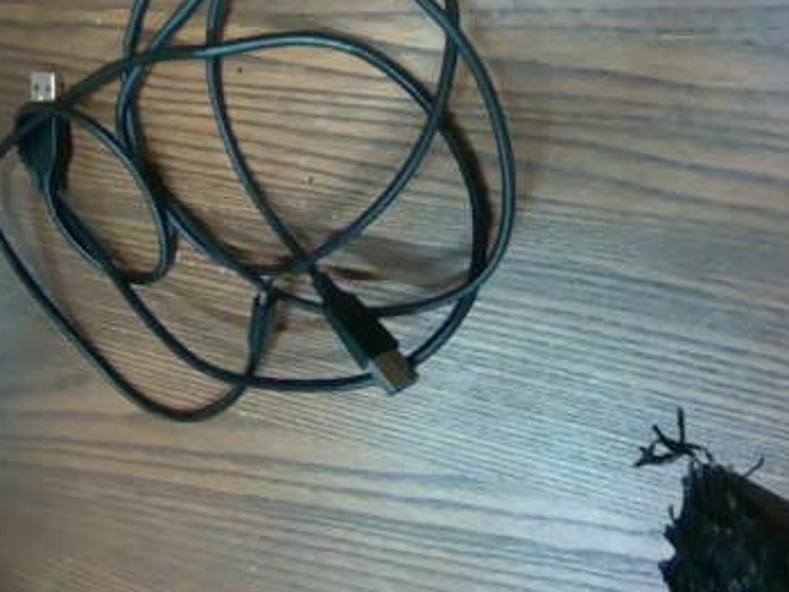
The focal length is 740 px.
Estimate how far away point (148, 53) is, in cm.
26.4
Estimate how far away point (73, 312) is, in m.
0.33
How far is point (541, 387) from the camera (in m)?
0.25
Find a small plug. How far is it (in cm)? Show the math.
Pixel: (360, 328)
Opposite edges: (312, 276), (406, 386)
Size in the image = √((406 − 312)² + (386 − 276)²) = 145 px
Real size ≈ 5.0 cm
Depth = focal length × real size ÷ size in the image = 740 × 5.0 ÷ 145 = 25.5 cm
